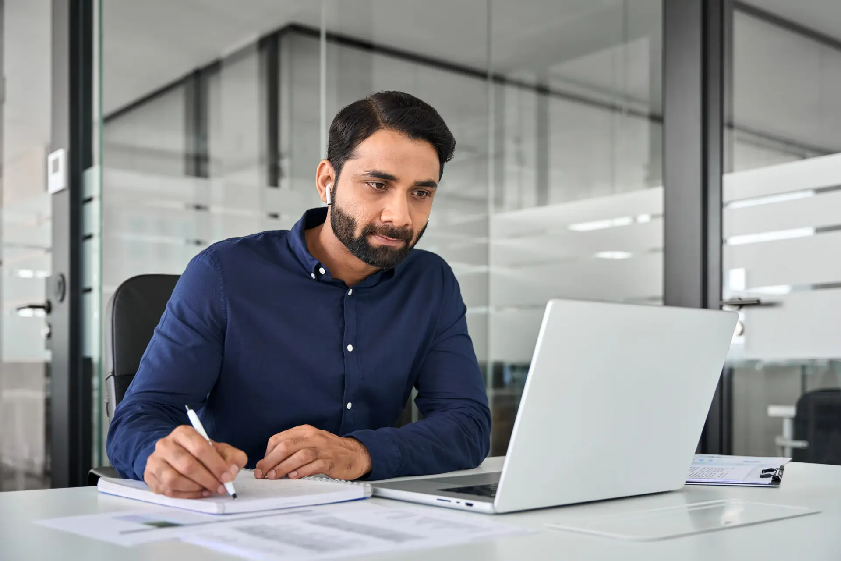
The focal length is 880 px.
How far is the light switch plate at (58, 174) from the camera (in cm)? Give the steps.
Edges: (57, 149), (57, 192)
Physical size ≈ 16.5 cm
Apparent size = 192 - 149 = 43 px
Distance from the camera = focal length * physical size / apparent size = 880 * 16.5 / 43 = 337.7 cm
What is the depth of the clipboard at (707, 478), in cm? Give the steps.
Edges: (688, 477), (782, 475)
Physical size ≈ 13.5 cm
Apparent size = sqrt((782 - 688)^2 + (477 - 475)^2) = 94 px
Distance from the camera = focal length * physical size / apparent size = 880 * 13.5 / 94 = 126.4 cm
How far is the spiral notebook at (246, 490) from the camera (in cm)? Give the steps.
Edges: (117, 495), (366, 483)
Physical size ≈ 29.4 cm
Apparent size = sqrt((366 - 117)^2 + (495 - 483)^2) = 249 px
Distance from the camera = focal length * physical size / apparent size = 880 * 29.4 / 249 = 103.9 cm
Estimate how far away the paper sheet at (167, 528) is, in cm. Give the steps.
Edges: (60, 530), (302, 510)
Physical size ≈ 24.6 cm
Apparent size = sqrt((302 - 60)^2 + (530 - 510)^2) = 243 px
Distance from the camera = focal length * physical size / apparent size = 880 * 24.6 / 243 = 89.1 cm
